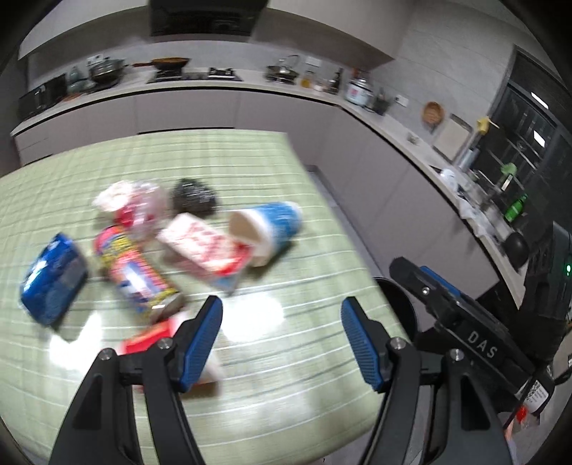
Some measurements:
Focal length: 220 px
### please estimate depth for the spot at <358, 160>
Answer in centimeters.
155.4 centimeters

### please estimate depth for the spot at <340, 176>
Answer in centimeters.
180.0 centimeters

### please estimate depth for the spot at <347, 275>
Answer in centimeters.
30.6 centimeters

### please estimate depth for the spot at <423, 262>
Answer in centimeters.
115.3 centimeters

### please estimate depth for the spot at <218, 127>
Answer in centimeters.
149.0 centimeters

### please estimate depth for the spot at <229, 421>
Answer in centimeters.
15.5 centimeters

